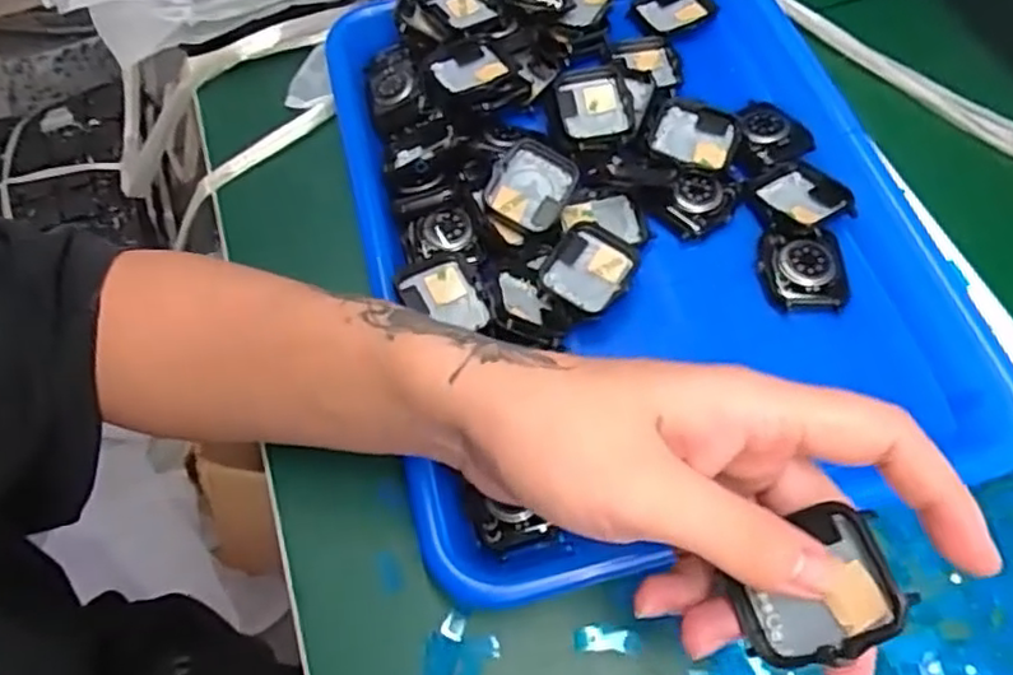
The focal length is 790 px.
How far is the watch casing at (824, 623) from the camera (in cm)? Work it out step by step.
Edge pixels: (740, 628), (885, 556)
True size: about 4.7 cm
Size in pixels = sqrt((885 - 740)^2 + (628 - 556)^2) = 162 px
Depth = focal length * true size / size in pixels = 790 * 4.7 / 162 = 22.9 cm
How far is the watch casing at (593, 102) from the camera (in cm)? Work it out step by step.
Edge pixels: (549, 114), (635, 114)
True size: about 4.5 cm
Size in pixels = 635 - 549 = 86 px
Depth = focal length * true size / size in pixels = 790 * 4.5 / 86 = 41.3 cm
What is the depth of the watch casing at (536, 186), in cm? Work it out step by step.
Edge pixels: (550, 148), (509, 226)
True size: about 4.3 cm
Size in pixels = sqrt((550 - 509)^2 + (226 - 148)^2) = 88 px
Depth = focal length * true size / size in pixels = 790 * 4.3 / 88 = 38.6 cm
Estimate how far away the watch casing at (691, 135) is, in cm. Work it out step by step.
Edge pixels: (650, 123), (734, 152)
True size: about 4.7 cm
Size in pixels = sqrt((734 - 650)^2 + (152 - 123)^2) = 89 px
Depth = focal length * true size / size in pixels = 790 * 4.7 / 89 = 41.7 cm
